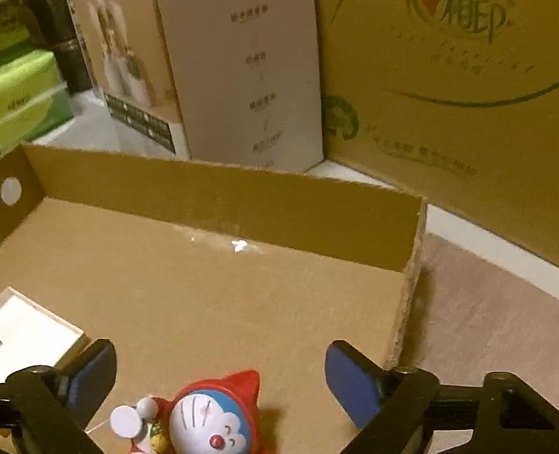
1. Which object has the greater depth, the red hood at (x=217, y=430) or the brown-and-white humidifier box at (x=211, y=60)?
brown-and-white humidifier box
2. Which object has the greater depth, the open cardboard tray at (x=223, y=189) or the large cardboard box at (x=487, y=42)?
open cardboard tray
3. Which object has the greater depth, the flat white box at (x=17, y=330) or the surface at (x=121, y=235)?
surface at (x=121, y=235)
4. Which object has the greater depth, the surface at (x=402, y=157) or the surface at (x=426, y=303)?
surface at (x=402, y=157)
